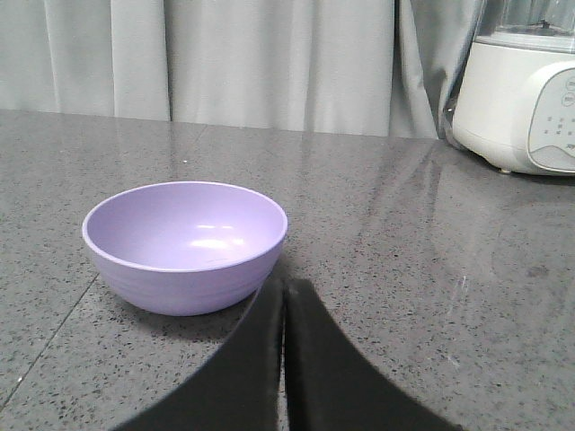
Range to the bowl at pixel (186, 245), in millimeters?
=> about 345 mm
Find the depth of pixel (125, 408). I need it in millimeters.
=> about 228 mm
Depth of pixel (111, 88) minus depth of pixel (517, 232), in millimeters?
=> about 303 mm
depth check: the white kitchen appliance at pixel (523, 98) vs pixel (277, 404), which is farther
=> the white kitchen appliance at pixel (523, 98)
Who's closer to the camera, pixel (69, 103) or pixel (269, 338)?
=> pixel (269, 338)
What's the spatial distance between pixel (517, 232) and the white kitchen appliance at pixel (523, 98), in millimeters?
=> about 202 mm
